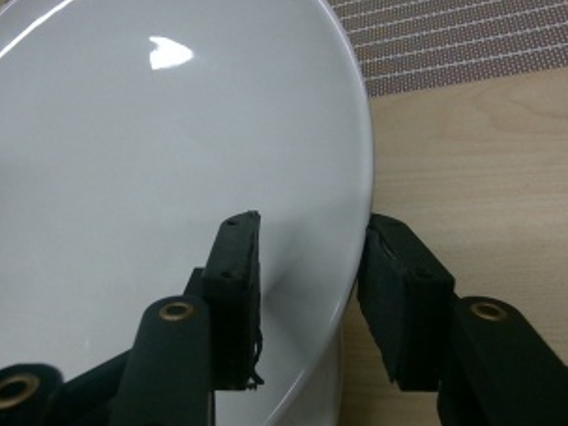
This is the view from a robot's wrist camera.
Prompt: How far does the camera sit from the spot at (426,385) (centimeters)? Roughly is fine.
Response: around 8 cm

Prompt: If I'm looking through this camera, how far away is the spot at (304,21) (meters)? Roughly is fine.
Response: around 0.12 m

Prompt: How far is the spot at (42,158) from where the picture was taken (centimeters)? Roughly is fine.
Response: around 16 cm

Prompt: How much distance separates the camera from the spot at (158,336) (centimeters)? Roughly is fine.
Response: around 6 cm

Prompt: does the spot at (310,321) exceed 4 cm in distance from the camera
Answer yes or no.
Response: yes

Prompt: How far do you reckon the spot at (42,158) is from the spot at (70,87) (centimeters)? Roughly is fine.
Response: around 3 cm

